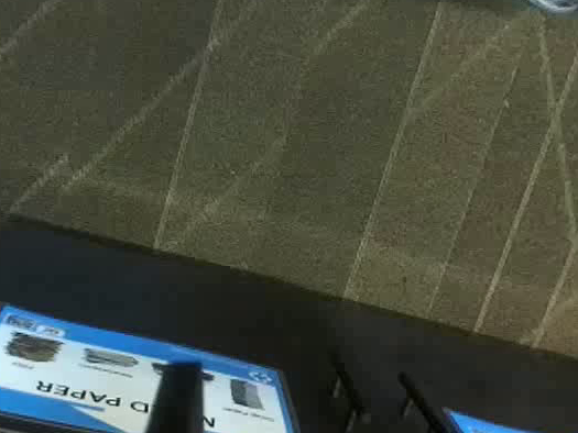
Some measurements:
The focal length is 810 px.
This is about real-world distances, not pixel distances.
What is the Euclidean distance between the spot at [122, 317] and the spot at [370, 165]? 52.1 cm
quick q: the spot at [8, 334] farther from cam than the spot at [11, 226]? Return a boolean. false
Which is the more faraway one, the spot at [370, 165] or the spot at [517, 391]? the spot at [370, 165]
